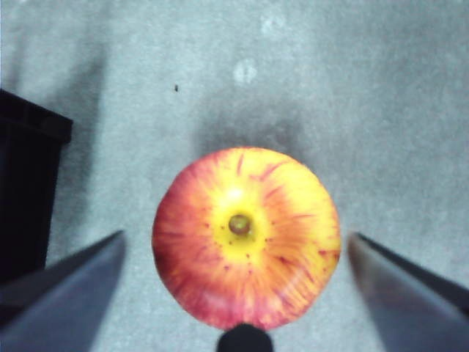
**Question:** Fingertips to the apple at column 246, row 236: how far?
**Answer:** 2.4 centimeters.

